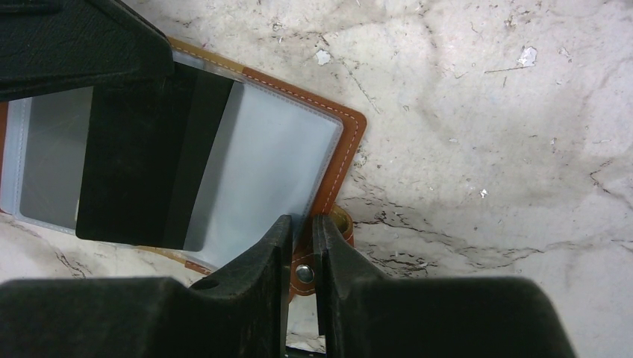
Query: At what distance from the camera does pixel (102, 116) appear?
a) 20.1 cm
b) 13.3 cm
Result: b) 13.3 cm
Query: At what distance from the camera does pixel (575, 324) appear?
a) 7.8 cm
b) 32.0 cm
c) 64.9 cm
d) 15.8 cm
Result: d) 15.8 cm
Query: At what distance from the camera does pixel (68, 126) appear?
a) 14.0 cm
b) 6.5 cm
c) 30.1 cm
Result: a) 14.0 cm
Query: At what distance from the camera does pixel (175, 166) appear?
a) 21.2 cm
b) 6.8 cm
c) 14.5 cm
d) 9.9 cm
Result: c) 14.5 cm
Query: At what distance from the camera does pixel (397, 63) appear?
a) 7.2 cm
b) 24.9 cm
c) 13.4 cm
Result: c) 13.4 cm
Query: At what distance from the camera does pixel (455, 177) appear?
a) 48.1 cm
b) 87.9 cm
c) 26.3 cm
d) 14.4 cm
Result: d) 14.4 cm
